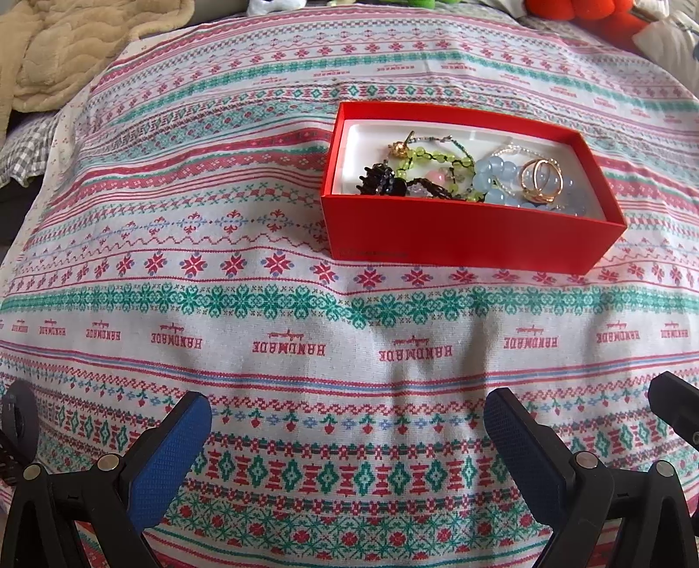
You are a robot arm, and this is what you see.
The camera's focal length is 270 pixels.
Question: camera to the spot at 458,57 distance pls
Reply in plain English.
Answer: I'd estimate 278 millimeters.

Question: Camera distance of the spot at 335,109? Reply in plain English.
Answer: That's 246 millimeters.

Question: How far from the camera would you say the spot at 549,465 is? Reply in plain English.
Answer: Estimated at 64 millimeters.

